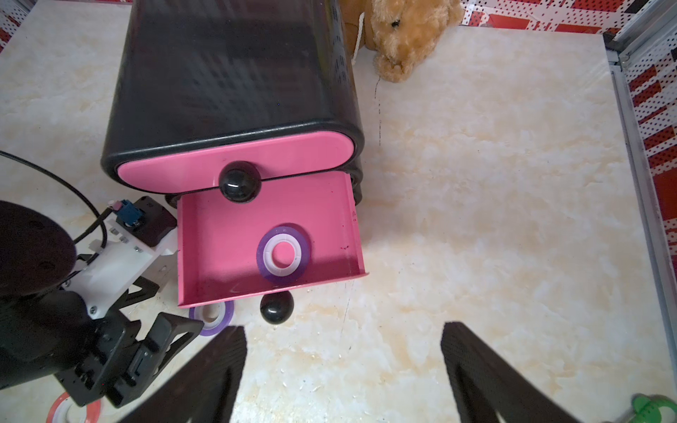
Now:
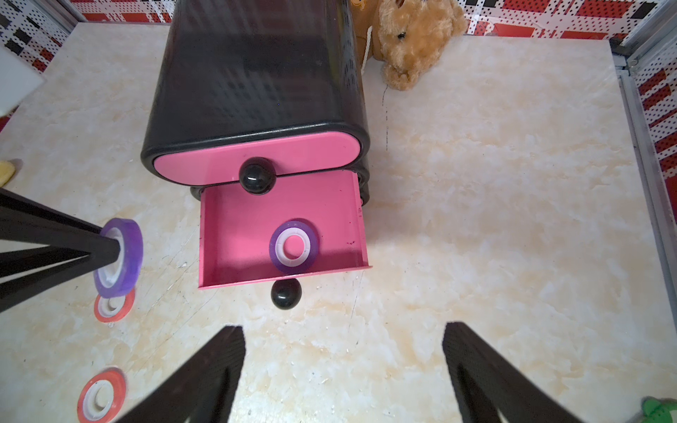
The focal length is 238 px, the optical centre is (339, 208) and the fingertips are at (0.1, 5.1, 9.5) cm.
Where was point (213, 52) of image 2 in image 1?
[192, 36]
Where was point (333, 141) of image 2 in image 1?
[324, 142]
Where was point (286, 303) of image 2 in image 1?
[277, 317]
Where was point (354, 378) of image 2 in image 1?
[348, 384]
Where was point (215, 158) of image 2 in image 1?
[190, 163]
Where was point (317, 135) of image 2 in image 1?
[307, 135]
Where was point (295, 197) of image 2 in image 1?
[283, 201]
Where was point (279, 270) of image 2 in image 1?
[268, 281]
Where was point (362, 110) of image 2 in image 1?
[354, 107]
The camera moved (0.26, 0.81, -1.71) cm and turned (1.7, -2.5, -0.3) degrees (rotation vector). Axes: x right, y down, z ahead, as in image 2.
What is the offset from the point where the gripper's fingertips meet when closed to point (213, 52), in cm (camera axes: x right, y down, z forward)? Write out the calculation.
In image 1: (192, 36)
Lens distortion: small
Without the rotation = (192, 36) rotated by (-1.7, 2.5, 0.3) degrees = (210, 50)
Parallax in x = 210 − 213 = -3 px, too small to triangulate
Estimated depth ≈ 22.5 cm
Right of the camera ≈ -12.0 cm
Down from the camera ≈ -13.8 cm
Offset = (right, down, depth) − fingertips = (-12.0, -13.8, 22.5) − (0.1, 5.1, 9.5) = (-12.1, -18.9, 13.0) cm
Between the fingers? no
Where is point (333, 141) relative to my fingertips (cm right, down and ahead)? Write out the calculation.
In image 1: (324, 142)
Lens distortion: small
Without the rotation = (324, 142) rotated by (-1.7, 2.5, 0.3) degrees = (335, 150)
Parallax in y = 150 − 141 = 9 px, too small to triangulate
Estimated depth ≈ 19.4 cm
Right of the camera ≈ -0.5 cm
Down from the camera ≈ -5.1 cm
Offset = (right, down, depth) − fingertips = (-0.5, -5.1, 19.4) − (0.1, 5.1, 9.5) = (-0.6, -10.2, 9.9) cm
Between the fingers? no
